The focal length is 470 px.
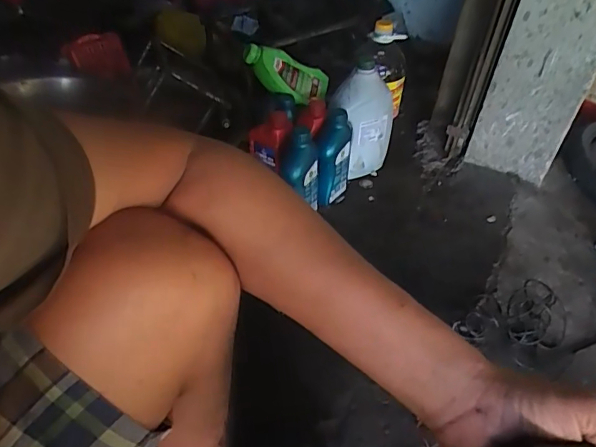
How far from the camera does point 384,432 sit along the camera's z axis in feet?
2.52

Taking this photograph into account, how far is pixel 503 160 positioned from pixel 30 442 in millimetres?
1277

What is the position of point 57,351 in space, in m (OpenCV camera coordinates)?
(-0.136, 0.073, 0.269)

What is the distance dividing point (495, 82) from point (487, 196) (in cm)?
29.1

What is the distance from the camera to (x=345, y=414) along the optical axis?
2.557 feet

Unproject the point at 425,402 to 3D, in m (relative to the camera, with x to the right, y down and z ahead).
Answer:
(0.089, 0.124, 0.327)

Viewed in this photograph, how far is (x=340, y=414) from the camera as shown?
778 millimetres

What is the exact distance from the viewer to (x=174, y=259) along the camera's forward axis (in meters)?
0.30

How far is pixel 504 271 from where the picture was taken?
103.2cm

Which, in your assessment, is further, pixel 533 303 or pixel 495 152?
pixel 495 152

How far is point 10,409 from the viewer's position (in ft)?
0.88

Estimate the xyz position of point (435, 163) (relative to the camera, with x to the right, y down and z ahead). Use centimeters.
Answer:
(38.8, -17.0, 132.6)

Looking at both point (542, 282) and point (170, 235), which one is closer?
point (170, 235)

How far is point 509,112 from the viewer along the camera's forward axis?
120.1 cm

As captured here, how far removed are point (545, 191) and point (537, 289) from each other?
0.39 metres

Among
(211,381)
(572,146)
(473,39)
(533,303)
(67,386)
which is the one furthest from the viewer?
(572,146)

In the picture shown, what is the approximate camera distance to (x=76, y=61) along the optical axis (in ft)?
3.89

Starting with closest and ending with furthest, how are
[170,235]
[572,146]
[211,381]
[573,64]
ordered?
[170,235], [211,381], [573,64], [572,146]

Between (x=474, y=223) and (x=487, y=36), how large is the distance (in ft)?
1.46

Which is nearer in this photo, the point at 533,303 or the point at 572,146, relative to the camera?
the point at 533,303

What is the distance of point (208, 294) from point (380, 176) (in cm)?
103.7

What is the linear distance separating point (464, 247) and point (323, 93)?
0.52 m

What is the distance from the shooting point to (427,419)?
32.8 centimetres
